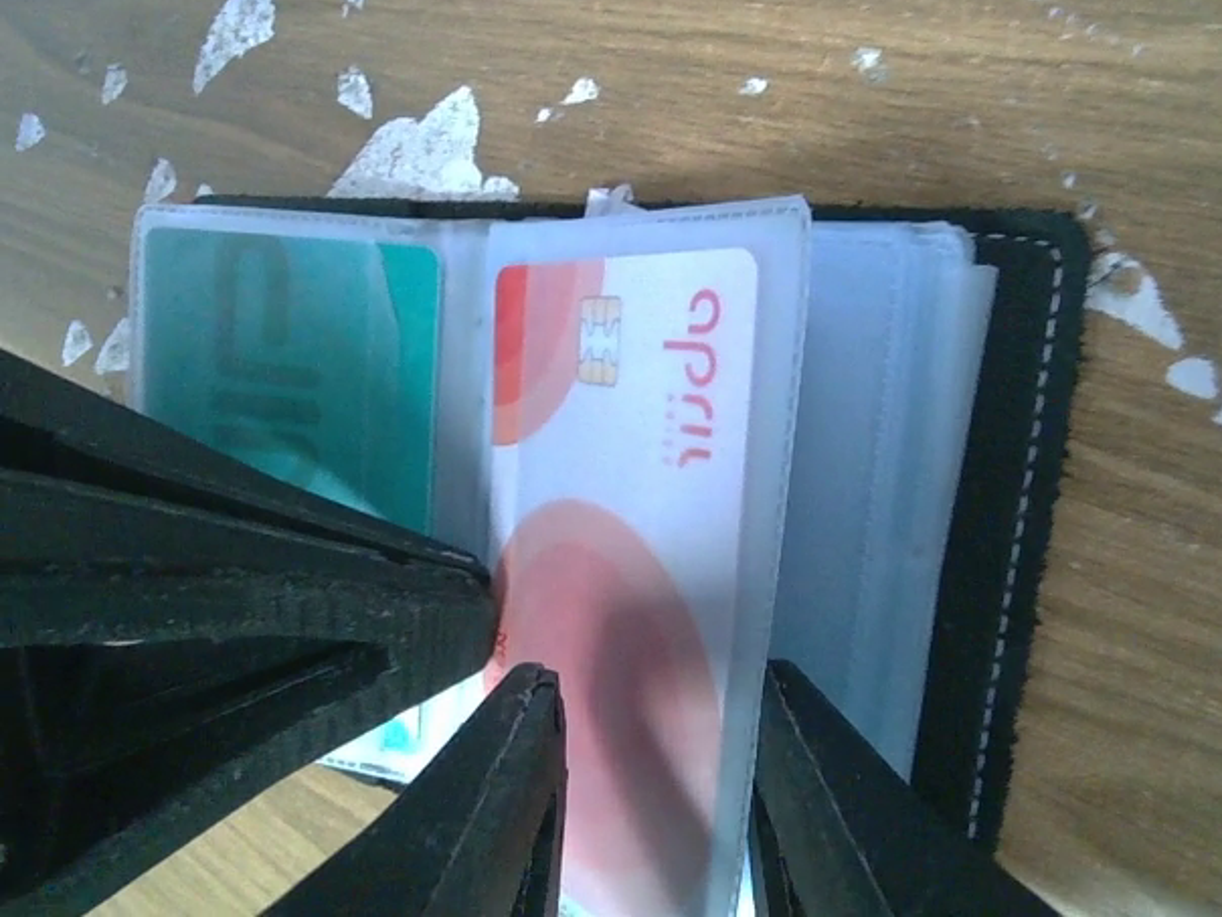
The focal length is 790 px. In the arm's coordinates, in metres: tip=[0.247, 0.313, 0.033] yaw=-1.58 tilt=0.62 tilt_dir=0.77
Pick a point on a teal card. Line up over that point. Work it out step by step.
Teal card: pixel (290, 345)
Going straight down, the gripper lands at: (654, 706)
Error right in the picture ≈ -0.069 m
Error up in the picture ≈ 0.047 m
Picture right, in the arm's axes = (cos(yaw), sin(yaw)) = (cos(-1.58), sin(-1.58)) = (-0.009, -1.000)
Picture up, in the arm's axes = (-sin(yaw), cos(yaw)) = (1.000, -0.009)
Move = error right × picture right + error up × picture up = -0.069 × (-0.009, -1.000) + 0.047 × (1.000, -0.009) = (0.048, 0.069) m
Target = tip + move = (0.247, 0.313) + (0.048, 0.069) = (0.295, 0.382) m
Length of the move = √(0.048² + 0.069²) = 0.084 m
Lined up before moving (within 0.02 m)? 0.084 ≥ 0.02, so no
